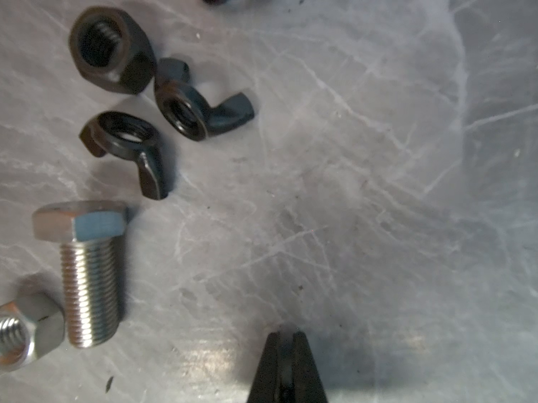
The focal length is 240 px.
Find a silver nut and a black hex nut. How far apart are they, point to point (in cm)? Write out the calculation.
Silver nut: at (23, 327), depth: about 9.1 cm
Black hex nut: at (112, 52), depth: about 9.0 cm
Gap in the image plane: about 10.3 cm
Depth gap = 9.1 - 9.0 = 0.1 cm
Straight-line distance = sqrt(gap in the image plane^2 + depth gap^2) = sqrt(10.3^2 + 0.1^2) = 10.3 cm
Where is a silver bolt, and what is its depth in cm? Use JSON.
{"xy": [83, 225], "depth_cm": 7.8}
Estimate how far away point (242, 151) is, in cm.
9.5
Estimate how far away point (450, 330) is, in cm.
9.4
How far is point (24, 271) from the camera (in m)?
0.103
